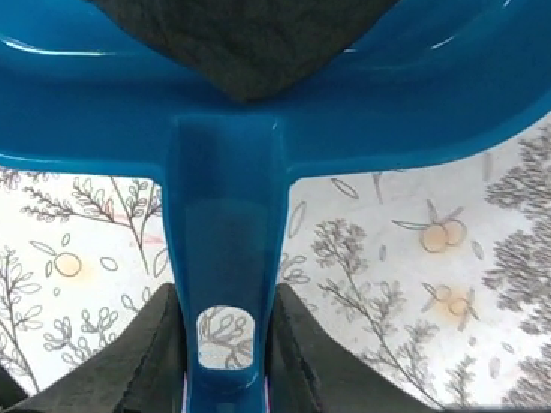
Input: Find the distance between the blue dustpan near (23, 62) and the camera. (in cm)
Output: 11.1 cm
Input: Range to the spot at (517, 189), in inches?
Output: 8.5 in
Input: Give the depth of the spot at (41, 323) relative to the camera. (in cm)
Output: 22.2 cm
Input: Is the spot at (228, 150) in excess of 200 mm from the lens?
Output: no
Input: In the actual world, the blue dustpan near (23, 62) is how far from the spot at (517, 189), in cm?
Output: 16.3 cm
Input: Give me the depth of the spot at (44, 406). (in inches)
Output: 3.0 in
